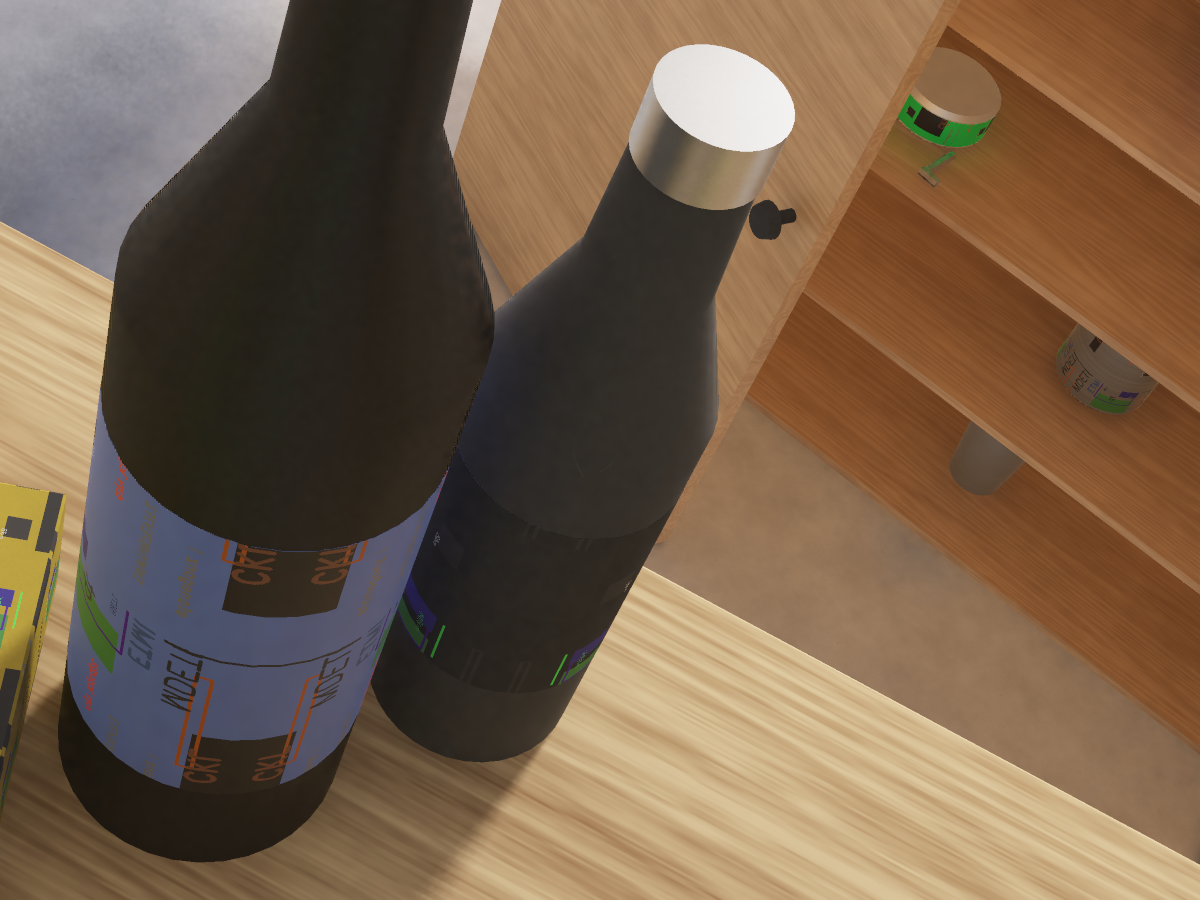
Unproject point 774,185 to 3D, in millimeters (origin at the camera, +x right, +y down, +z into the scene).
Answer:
(121, -184, 1366)

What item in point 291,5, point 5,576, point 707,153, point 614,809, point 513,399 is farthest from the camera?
point 614,809

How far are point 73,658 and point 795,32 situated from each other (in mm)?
927

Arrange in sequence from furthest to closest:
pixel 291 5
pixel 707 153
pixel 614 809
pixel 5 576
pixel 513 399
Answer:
pixel 614 809
pixel 5 576
pixel 513 399
pixel 707 153
pixel 291 5

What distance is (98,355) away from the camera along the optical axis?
1.969 ft

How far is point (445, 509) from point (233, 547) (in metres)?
0.094

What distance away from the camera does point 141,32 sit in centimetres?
182.1

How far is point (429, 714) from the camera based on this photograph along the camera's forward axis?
21.20 inches

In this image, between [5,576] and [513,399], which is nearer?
[513,399]

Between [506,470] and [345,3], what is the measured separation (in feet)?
0.521

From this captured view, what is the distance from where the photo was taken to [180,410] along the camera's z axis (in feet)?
1.220

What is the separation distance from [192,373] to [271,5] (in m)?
1.598

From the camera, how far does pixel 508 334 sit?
44.8 centimetres

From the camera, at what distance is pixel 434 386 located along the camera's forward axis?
378mm

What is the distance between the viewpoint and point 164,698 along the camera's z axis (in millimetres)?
450

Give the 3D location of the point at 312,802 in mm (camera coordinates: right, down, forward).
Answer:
(-76, 93, 519)

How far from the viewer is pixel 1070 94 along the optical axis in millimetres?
1393

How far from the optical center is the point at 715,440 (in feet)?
4.995

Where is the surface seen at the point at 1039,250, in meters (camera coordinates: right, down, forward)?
(0.339, -0.154, 1.515)

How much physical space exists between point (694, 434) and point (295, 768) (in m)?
0.131

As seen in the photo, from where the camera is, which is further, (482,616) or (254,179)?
(482,616)
